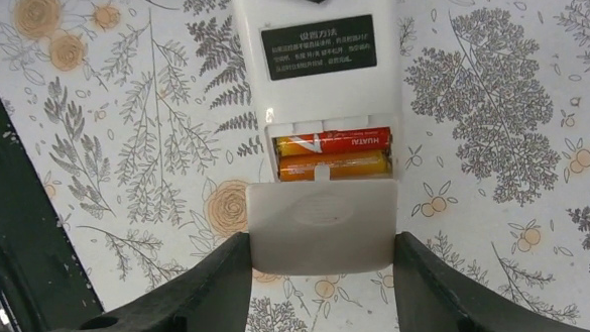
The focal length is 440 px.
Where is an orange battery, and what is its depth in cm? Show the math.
Location: (331, 142)
Endpoints: (276, 146), (390, 138)
Span in the image = sqrt((390 - 276)^2 + (146 - 138)^2) = 114 px
Real span ≈ 4.2 cm
Distance = focal length * real span / span in the image = 440 * 4.2 / 114 = 16.2 cm
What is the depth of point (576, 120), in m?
0.276
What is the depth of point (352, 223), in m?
0.147
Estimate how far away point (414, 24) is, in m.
0.293
